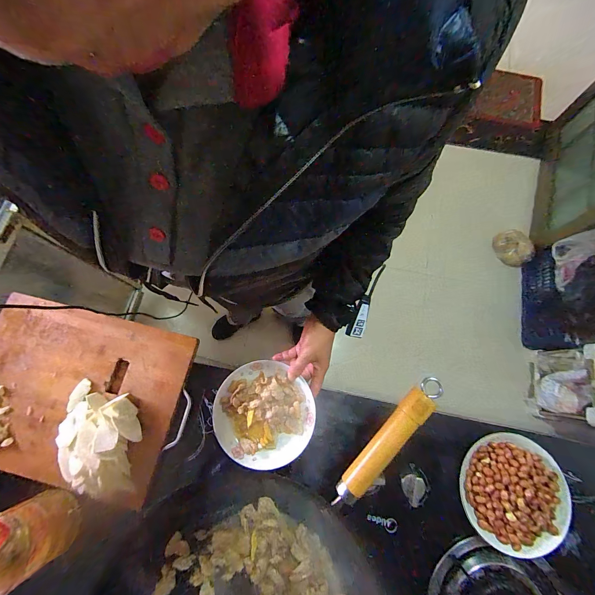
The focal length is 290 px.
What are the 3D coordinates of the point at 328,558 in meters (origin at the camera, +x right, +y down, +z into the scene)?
(0.044, 0.366, 0.403)

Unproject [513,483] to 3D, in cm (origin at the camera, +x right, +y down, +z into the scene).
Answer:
(34.7, 29.8, 46.1)

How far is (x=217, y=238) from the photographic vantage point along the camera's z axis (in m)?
0.23

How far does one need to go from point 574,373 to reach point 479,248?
0.67 metres

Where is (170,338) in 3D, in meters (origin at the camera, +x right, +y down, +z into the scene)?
(-0.247, 0.079, 0.558)

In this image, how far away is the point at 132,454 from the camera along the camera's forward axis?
492 millimetres

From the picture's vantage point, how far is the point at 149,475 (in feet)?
1.63

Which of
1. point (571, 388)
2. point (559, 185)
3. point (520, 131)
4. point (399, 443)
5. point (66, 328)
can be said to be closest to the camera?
point (399, 443)

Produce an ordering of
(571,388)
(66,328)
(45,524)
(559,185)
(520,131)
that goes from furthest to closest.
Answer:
(520,131)
(559,185)
(571,388)
(66,328)
(45,524)

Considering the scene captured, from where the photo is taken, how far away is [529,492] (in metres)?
0.45

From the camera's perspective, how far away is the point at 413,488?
483 mm

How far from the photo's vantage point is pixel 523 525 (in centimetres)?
45.3

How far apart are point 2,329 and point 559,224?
187.6 centimetres

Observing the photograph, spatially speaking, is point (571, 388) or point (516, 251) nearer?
point (571, 388)

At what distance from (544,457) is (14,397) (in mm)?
940

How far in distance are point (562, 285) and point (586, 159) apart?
557 mm

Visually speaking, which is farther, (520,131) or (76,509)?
(520,131)

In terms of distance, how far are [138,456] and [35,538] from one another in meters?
0.15

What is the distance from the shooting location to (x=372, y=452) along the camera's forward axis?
369 mm

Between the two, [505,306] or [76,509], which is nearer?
[76,509]

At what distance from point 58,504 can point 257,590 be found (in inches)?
13.41

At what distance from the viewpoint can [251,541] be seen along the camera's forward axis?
420 mm

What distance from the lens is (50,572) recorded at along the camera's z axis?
1.342 feet
